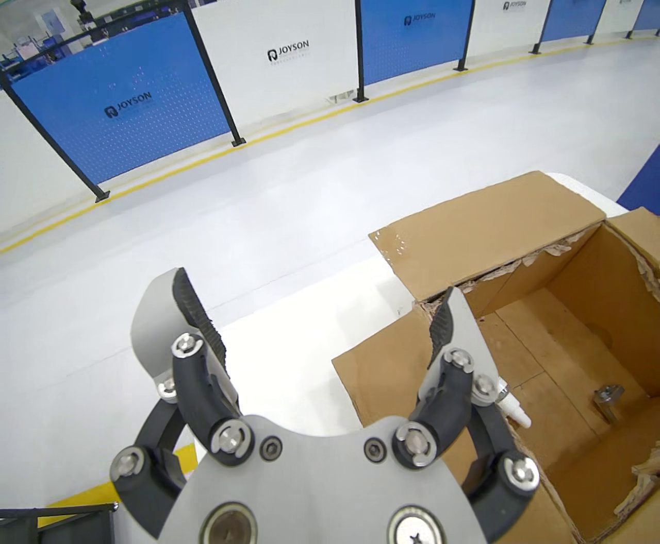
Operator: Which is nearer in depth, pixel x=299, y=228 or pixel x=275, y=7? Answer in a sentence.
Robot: Pixel x=299, y=228 is nearer.
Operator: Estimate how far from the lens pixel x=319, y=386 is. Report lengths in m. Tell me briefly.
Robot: 0.38 metres, roughly.
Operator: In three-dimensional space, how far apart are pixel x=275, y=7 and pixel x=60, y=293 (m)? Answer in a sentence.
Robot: It comes to 2.79 metres.
